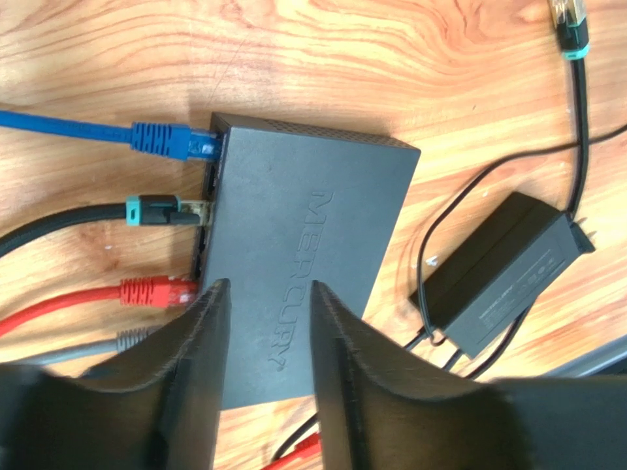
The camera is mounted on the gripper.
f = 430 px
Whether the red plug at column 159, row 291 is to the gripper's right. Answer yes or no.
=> No
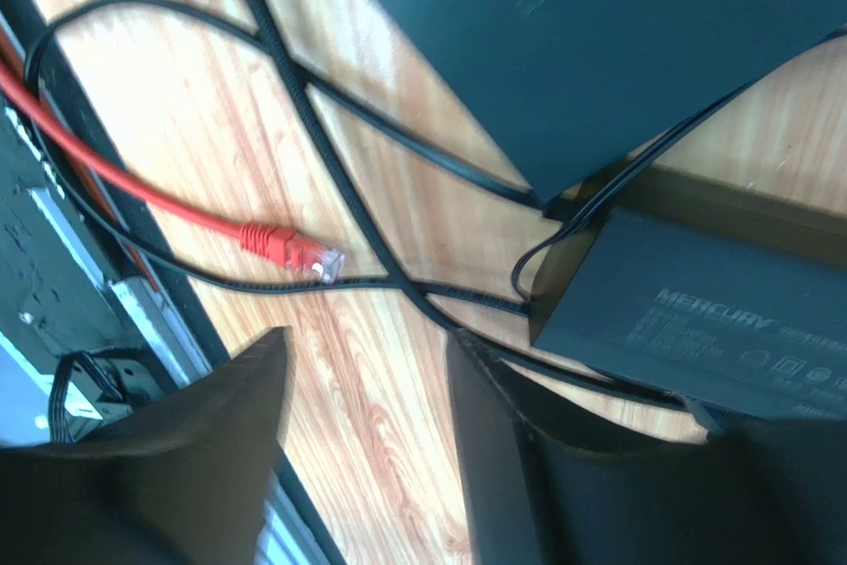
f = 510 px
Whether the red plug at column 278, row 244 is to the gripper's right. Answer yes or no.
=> No
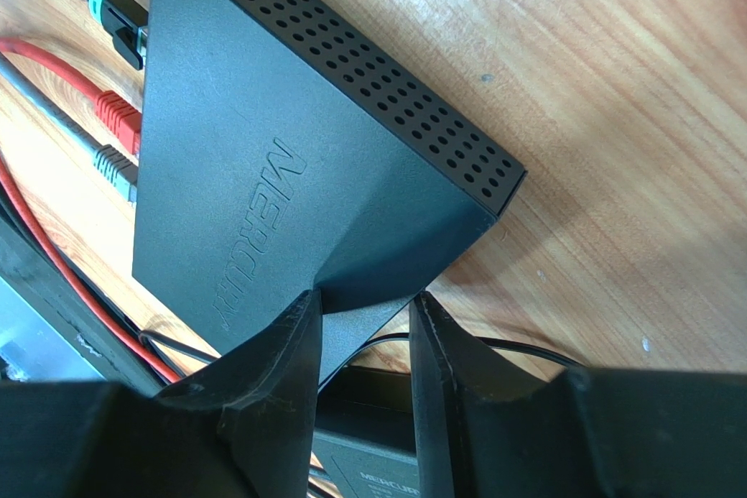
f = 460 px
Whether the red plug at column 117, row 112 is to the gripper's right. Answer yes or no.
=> No
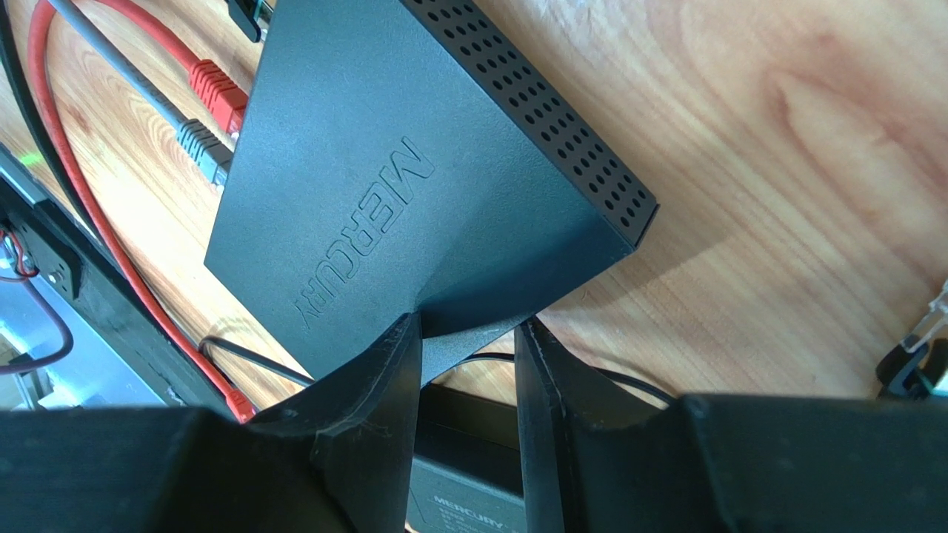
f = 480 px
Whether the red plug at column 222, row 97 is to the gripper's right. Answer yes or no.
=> No
